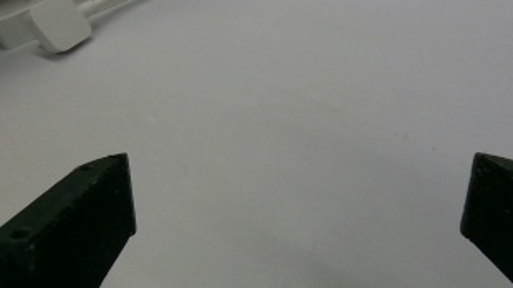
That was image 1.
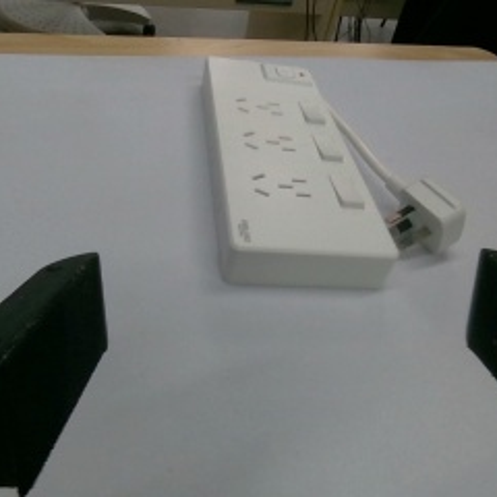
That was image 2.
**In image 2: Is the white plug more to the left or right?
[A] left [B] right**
[B]

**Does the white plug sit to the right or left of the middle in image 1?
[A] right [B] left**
[B]

